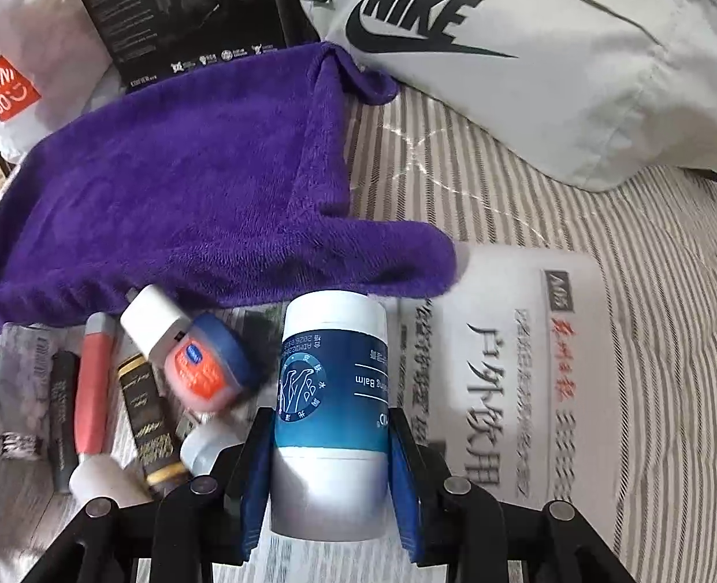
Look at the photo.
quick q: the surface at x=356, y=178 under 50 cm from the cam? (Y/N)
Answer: Y.
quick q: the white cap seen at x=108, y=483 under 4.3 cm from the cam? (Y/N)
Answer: N.
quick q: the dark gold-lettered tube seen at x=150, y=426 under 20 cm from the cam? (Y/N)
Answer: Y.
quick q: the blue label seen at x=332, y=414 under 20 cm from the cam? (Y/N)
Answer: Y.
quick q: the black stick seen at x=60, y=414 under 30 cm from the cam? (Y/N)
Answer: Y.
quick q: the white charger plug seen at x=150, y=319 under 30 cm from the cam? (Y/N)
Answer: Y.
